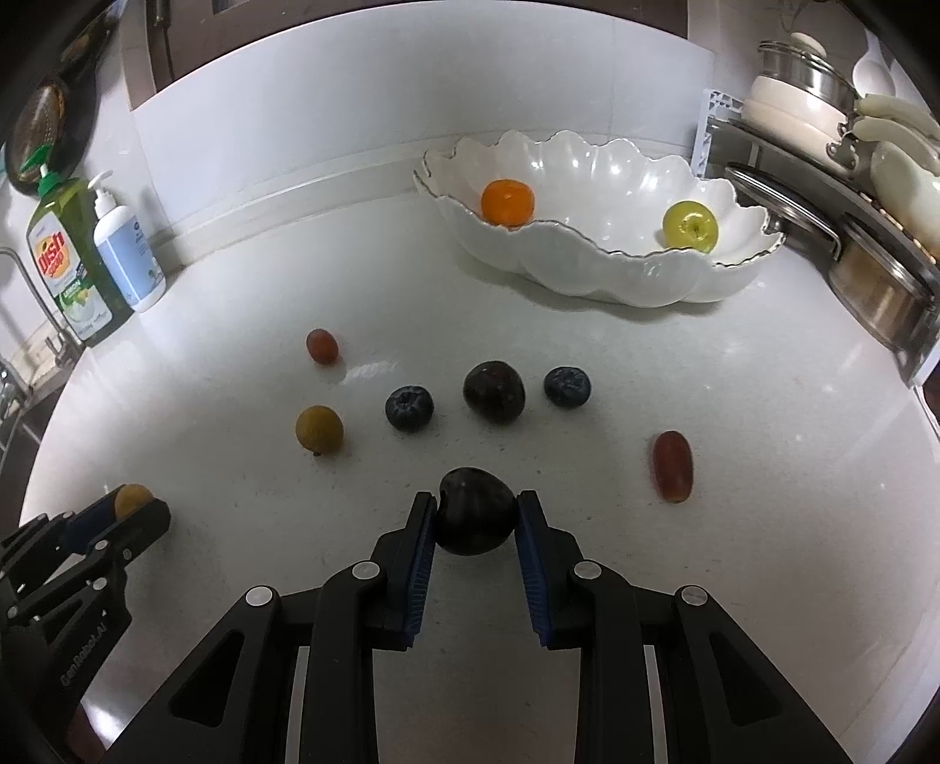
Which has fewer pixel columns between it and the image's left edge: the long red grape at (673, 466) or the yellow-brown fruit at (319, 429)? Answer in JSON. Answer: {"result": "the yellow-brown fruit"}
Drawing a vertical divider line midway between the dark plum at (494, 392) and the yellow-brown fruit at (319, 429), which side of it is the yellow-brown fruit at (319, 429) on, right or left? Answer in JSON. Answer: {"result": "left"}
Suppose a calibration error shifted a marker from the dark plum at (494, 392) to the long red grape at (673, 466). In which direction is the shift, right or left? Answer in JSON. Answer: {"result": "right"}
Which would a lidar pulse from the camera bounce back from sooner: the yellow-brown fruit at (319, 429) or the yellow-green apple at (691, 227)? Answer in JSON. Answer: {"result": "the yellow-brown fruit"}
